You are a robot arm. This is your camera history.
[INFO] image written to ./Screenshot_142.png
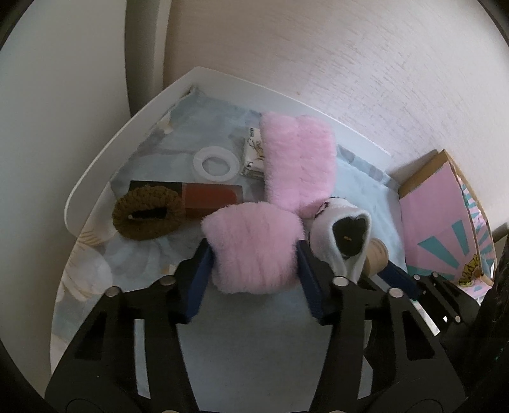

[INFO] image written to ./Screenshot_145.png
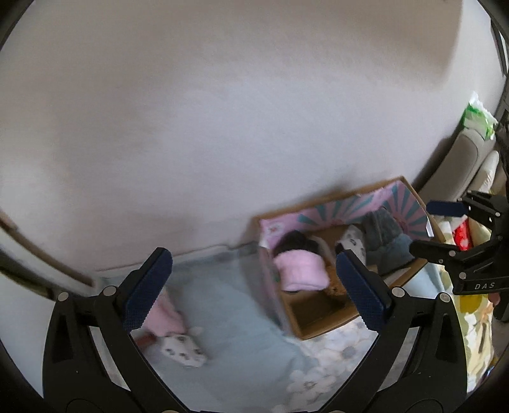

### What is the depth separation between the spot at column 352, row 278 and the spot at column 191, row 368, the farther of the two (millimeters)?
138

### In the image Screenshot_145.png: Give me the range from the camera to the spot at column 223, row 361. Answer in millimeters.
234

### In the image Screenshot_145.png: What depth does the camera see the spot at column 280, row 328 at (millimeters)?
268

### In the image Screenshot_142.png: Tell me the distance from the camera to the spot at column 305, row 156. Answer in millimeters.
148

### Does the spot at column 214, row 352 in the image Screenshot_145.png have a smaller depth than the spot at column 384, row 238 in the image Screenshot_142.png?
no

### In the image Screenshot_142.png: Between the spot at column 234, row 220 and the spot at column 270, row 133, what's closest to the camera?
spot at column 234, row 220

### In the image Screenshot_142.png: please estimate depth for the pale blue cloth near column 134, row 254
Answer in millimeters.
119

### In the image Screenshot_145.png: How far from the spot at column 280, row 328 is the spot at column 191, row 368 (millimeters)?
165

